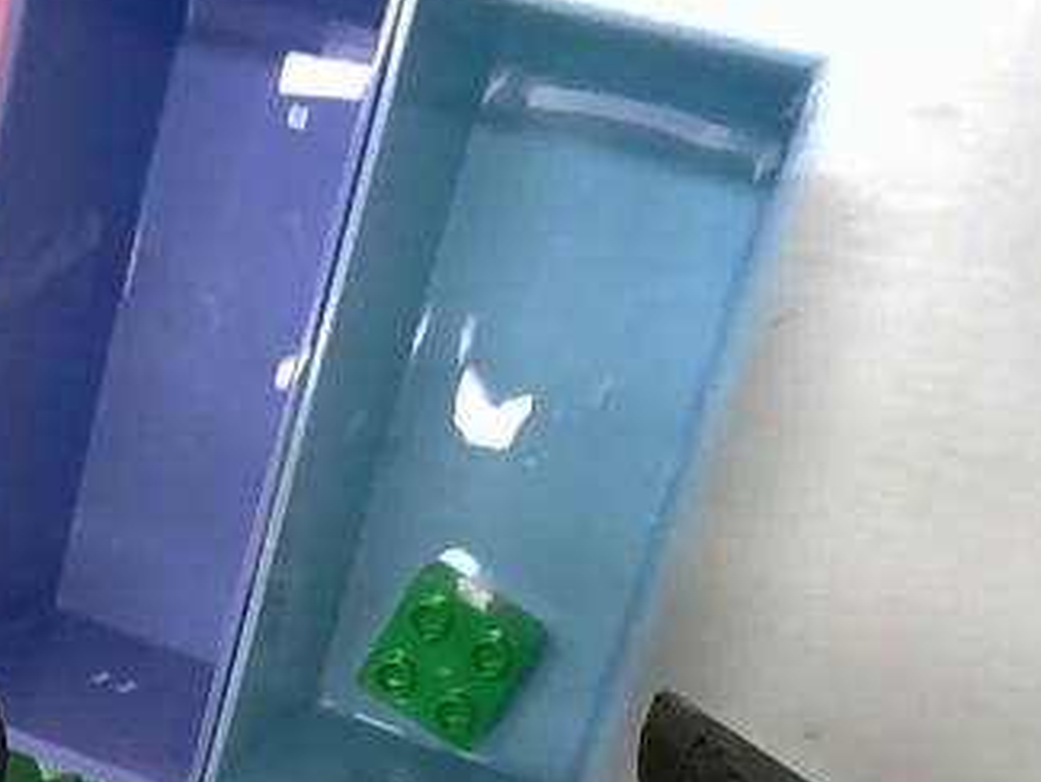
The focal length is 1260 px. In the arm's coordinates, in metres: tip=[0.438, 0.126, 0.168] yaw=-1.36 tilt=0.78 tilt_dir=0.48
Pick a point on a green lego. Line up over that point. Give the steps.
Green lego: at (456, 652)
Where the gripper would land: (510, 561)
Offset right in the picture ≈ -0.009 m
Offset up in the picture ≈ -0.019 m
Picture right, in the arm's axes = (cos(yaw), sin(yaw)) = (cos(-1.36), sin(-1.36)) = (0.209, -0.978)
Picture up, in the arm's axes = (-sin(yaw), cos(yaw)) = (0.978, 0.209)
Move = offset right × picture right + offset up × picture up = -0.009 × (0.209, -0.978) + (-0.019) × (0.978, 0.209) = (-0.020, 0.005) m
New position = tip + move = (0.438, 0.126) + (-0.020, 0.005) = (0.418, 0.131) m
Length of the move = √((-0.020)² + 0.005²) = 0.021 m
Already lined up (within 0.02 m)? 0.021 ≥ 0.02, so no
